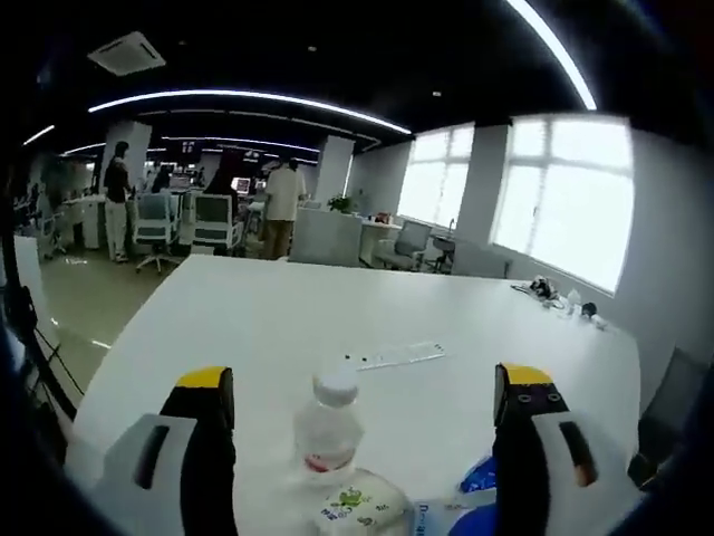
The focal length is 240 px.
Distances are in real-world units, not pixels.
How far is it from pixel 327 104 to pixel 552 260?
411.0cm

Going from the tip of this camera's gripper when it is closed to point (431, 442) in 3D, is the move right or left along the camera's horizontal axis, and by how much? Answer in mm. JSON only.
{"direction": "right", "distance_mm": 99}

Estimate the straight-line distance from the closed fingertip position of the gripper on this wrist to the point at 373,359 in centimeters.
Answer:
34.7

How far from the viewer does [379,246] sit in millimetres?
3227

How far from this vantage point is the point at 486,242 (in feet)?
8.865

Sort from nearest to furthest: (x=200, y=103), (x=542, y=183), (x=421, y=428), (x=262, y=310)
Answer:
(x=421, y=428), (x=262, y=310), (x=542, y=183), (x=200, y=103)

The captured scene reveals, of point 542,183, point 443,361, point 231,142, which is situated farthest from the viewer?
point 231,142

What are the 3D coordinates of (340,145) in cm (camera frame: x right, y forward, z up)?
(-60.2, 550.4, 308.6)

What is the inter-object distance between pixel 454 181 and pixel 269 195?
2717 mm

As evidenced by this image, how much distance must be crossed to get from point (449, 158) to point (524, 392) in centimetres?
405.7

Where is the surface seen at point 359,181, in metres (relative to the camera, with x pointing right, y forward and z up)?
(-0.123, 6.365, 2.371)

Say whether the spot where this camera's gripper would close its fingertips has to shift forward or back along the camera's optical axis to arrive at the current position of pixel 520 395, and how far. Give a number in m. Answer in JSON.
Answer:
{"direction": "back", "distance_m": 0.057}

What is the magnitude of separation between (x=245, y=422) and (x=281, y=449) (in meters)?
0.062

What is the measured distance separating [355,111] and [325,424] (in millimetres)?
4479

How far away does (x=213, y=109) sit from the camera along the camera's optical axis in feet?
11.744

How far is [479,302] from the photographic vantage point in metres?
0.901

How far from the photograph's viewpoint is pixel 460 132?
3158mm

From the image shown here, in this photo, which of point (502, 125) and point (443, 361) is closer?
point (443, 361)

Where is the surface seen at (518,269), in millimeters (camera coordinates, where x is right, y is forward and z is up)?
(1757, 2270, -48)

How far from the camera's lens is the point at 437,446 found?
0.823 ft

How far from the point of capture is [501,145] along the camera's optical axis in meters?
2.405

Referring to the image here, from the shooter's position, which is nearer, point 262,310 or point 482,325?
point 262,310

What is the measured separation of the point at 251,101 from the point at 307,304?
197.71 inches

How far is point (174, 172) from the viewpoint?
2.276 meters

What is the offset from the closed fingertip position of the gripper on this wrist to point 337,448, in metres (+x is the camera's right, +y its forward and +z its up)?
(-0.018, 0.017, -0.092)

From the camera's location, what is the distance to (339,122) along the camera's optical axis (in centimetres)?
460.2

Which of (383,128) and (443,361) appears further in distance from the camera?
(383,128)
